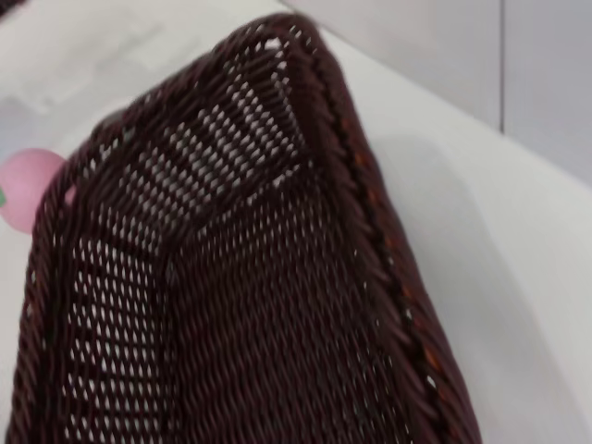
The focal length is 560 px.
Query: Where along the depth axis is the spot at column 259, row 189, counting from the camera? Reply in plain English.
Result: The camera's distance to the spot at column 259, row 189 comes out to 44.1 cm.
Query: Does the spot at column 250, row 197 lie beyond 80 cm of the camera? Reply YES or NO.
Result: NO
Query: How far does the spot at column 259, row 189 sit from the spot at column 250, row 197? Reply in plain English.
Result: The 3D distance between the spot at column 250, row 197 and the spot at column 259, row 189 comes to 1.0 cm.
